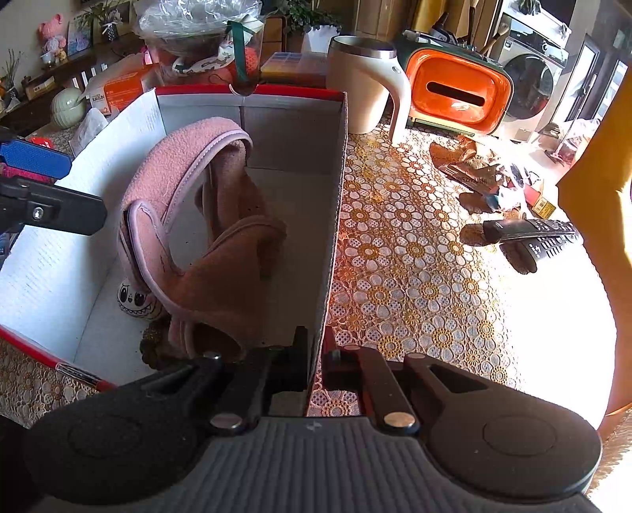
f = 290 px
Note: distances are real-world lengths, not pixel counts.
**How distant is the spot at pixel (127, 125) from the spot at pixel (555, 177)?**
228.5 centimetres

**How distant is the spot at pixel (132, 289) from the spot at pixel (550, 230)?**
45.6 centimetres

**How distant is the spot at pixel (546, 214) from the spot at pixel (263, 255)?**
39.7 centimetres

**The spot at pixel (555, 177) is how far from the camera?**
147.4 centimetres

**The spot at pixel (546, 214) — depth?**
32.8 centimetres

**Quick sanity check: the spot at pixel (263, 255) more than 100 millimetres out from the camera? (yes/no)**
Yes

